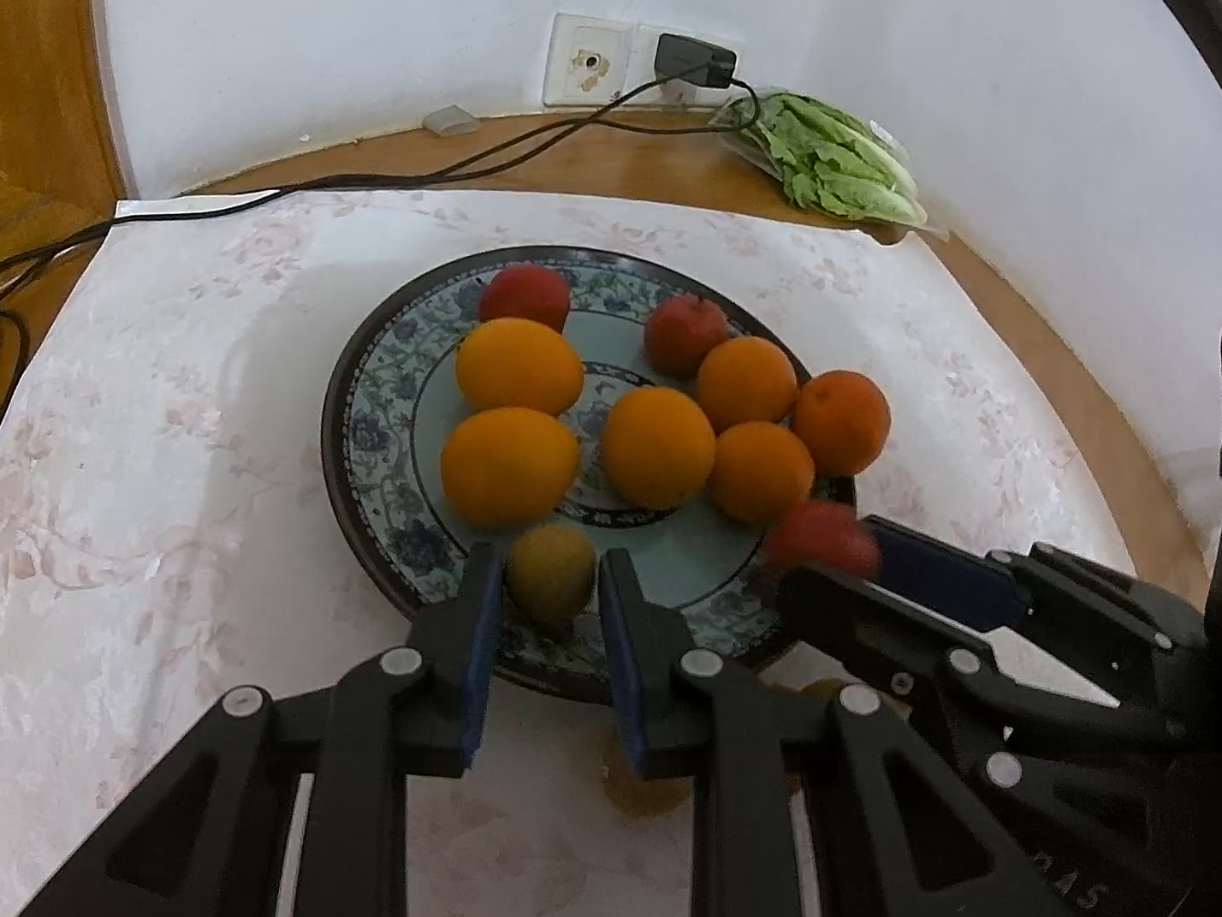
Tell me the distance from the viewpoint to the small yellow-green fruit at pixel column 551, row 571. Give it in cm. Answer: 11.4
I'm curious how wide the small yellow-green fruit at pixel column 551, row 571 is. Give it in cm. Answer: 2.3
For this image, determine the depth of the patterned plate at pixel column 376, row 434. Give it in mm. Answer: 151
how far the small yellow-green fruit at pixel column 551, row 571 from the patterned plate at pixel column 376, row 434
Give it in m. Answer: 0.071
